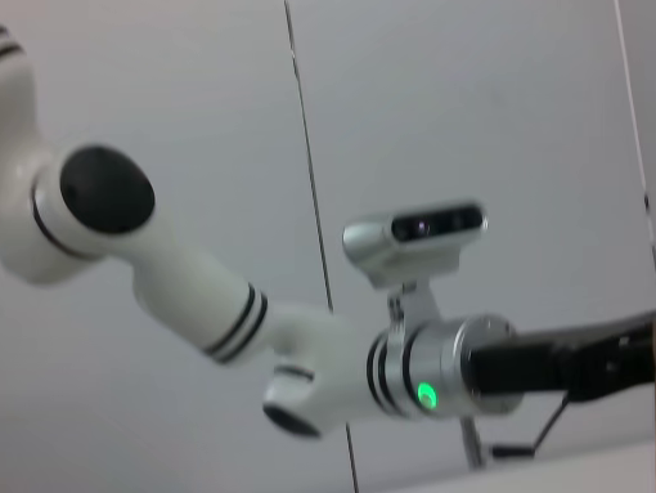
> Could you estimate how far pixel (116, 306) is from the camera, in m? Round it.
0.87m
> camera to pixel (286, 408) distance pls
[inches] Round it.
23in
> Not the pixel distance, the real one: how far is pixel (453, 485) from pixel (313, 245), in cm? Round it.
31cm
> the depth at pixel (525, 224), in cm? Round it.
93cm
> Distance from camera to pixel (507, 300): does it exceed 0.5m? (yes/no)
yes
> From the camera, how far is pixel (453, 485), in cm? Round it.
86cm
